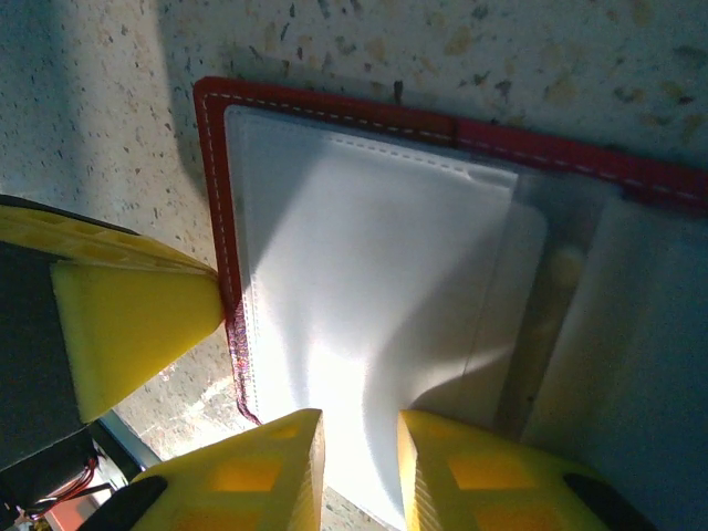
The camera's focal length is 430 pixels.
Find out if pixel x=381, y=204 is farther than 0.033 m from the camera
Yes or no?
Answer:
Yes
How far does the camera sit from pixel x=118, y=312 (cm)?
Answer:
The depth is 9.2 cm.
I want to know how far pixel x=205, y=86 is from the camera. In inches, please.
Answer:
The depth is 3.7 in.
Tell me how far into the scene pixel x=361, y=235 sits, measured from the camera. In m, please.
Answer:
0.082 m, roughly.
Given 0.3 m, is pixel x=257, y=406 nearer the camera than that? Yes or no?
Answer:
Yes
